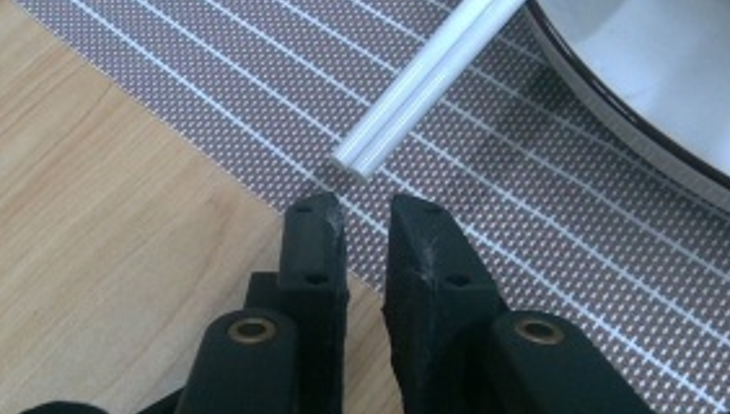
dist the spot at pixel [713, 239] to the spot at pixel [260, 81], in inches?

Looks like 4.6 in.

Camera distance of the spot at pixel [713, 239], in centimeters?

I'd say 13.2 cm.

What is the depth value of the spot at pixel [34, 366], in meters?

The spot at pixel [34, 366] sits about 0.125 m away.

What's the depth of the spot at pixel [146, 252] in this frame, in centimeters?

Approximately 13.6 cm.

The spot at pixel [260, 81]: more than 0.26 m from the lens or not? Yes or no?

no

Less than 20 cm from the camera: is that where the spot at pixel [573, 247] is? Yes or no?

yes

